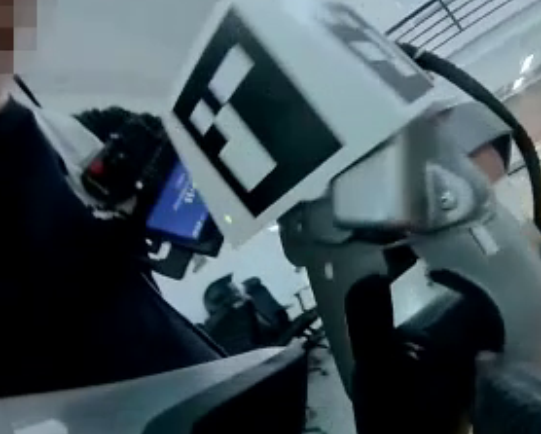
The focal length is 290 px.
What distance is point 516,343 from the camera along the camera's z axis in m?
0.086

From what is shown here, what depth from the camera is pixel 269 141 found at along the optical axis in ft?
0.349

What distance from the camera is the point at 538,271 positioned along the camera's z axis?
80 millimetres

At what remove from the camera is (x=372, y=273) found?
0.418ft

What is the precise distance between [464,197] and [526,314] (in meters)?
0.057

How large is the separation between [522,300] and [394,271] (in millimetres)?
57

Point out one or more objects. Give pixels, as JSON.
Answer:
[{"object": "black glasses case", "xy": [407, 386]}]

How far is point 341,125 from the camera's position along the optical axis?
0.089m

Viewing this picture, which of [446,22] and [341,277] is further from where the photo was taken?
[446,22]

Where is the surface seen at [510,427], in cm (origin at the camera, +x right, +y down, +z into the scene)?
(4.3, 4.4, 3.8)

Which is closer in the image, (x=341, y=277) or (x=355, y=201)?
(x=355, y=201)

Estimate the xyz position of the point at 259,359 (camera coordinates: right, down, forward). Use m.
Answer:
(-0.004, 0.033, 0.069)

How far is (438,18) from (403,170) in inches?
182.64

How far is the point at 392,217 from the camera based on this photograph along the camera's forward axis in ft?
0.290

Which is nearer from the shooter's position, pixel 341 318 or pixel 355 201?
pixel 355 201

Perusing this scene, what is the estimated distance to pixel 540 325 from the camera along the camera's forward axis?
8.0 cm

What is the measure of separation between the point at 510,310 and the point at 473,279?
21 mm

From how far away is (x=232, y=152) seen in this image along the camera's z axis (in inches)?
4.62
